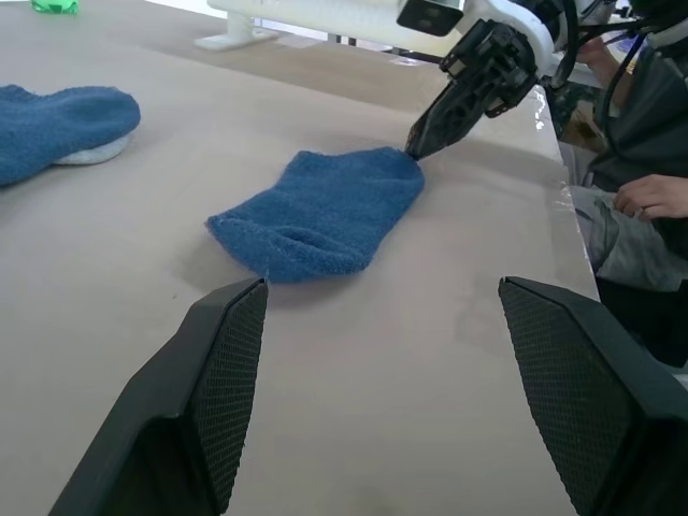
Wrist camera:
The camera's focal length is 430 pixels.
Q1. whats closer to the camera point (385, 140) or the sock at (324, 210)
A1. The sock at (324, 210).

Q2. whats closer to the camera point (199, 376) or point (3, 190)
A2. Point (199, 376).

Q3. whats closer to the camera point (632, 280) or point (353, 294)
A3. Point (353, 294).

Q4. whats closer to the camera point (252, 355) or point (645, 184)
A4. Point (252, 355).

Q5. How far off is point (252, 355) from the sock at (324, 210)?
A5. 6.5 in.

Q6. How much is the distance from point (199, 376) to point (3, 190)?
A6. 9.8 in.

